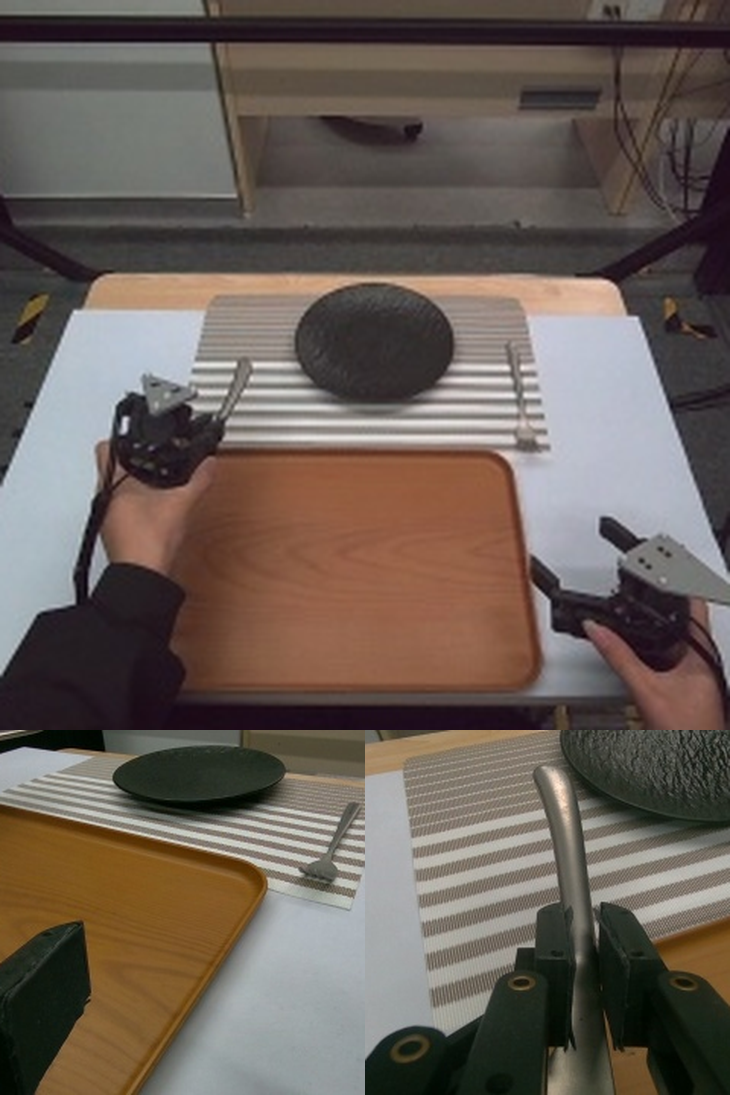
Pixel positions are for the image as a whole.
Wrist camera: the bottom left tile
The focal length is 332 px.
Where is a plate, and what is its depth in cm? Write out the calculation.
Location: (200, 771)
Endpoints: (113, 775), (283, 775)
Span in pixels = 283 - 113 = 170 px
Actual span ≈ 20.2 cm
Depth = focal length · actual span / span in pixels = 332 · 20.2 / 170 = 39.4 cm
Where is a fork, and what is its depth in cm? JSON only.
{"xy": [333, 844], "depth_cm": 28.4}
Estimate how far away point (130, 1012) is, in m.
0.164
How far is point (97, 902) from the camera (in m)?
0.234
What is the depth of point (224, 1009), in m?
0.168
